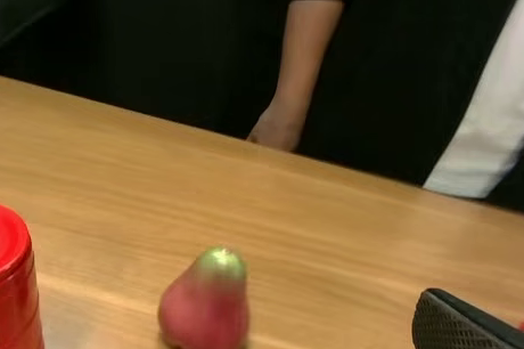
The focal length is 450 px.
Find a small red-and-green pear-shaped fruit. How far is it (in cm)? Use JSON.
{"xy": [204, 306], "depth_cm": 27.9}
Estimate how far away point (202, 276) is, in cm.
27.9
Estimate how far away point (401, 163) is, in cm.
67.2
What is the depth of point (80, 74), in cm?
73.6
